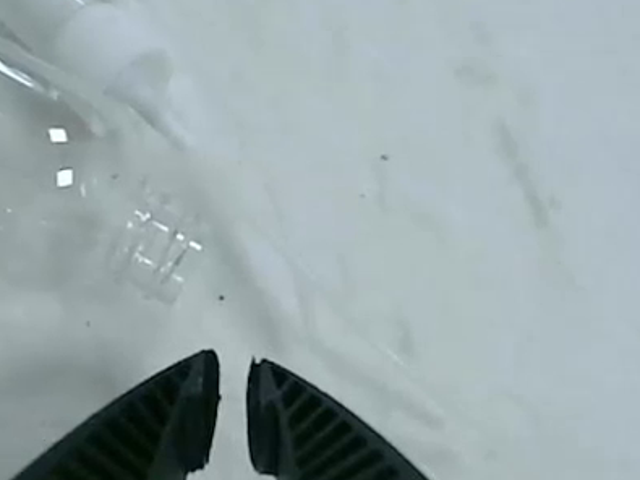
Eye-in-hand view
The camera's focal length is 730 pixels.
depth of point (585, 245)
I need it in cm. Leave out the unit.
19.7

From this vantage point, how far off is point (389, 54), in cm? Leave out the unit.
20.3

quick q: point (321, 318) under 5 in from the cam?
no

